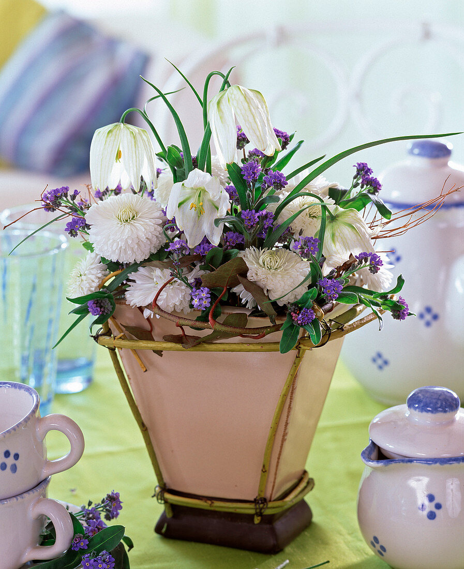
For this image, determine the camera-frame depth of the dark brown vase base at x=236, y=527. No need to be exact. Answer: 70 cm
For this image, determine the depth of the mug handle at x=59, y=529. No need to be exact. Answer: 59 cm
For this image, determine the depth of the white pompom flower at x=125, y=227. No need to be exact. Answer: 61 cm
